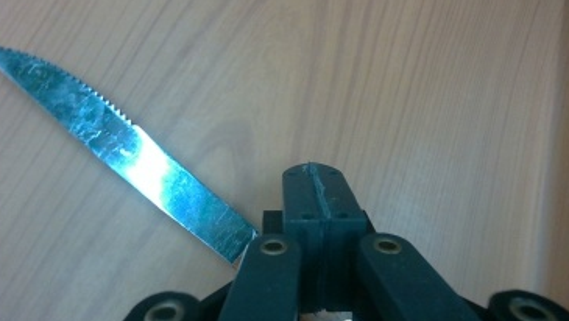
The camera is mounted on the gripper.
which nearer the serrated steel blade seen at <108, 128> vs the spot at pixel <499, 8> - the serrated steel blade seen at <108, 128>
which nearer the spot at pixel <343, 126> vs the spot at pixel <75, 261> - the spot at pixel <75, 261>
which nearer the spot at pixel <334, 190> vs the spot at pixel <466, 198> - the spot at pixel <334, 190>
